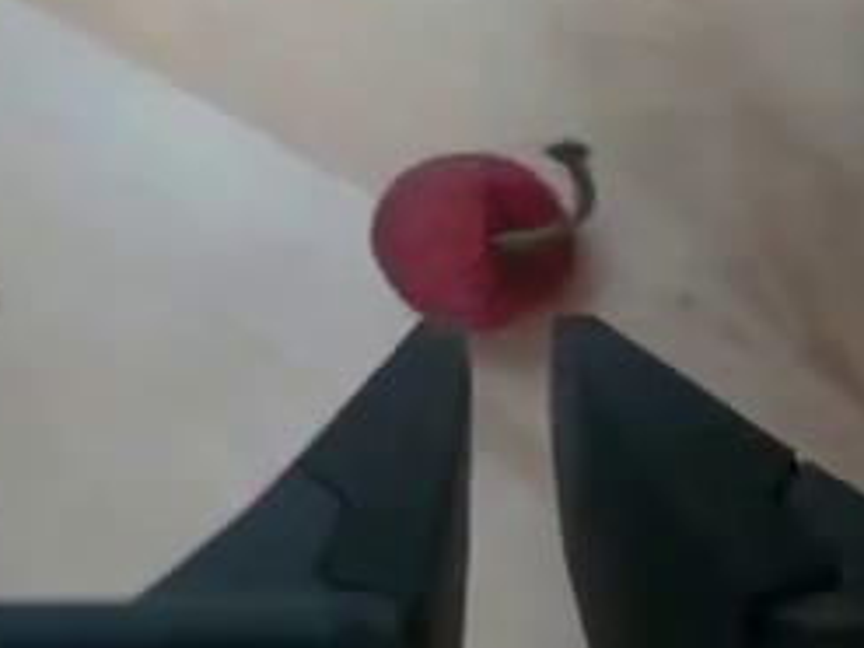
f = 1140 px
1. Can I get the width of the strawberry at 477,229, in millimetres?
Looks like 24 millimetres.
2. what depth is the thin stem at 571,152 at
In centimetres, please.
Approximately 14.7 centimetres.
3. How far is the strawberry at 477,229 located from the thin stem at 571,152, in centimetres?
I get 2.1 centimetres.
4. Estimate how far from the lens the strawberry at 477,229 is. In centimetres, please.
Around 13.4 centimetres.
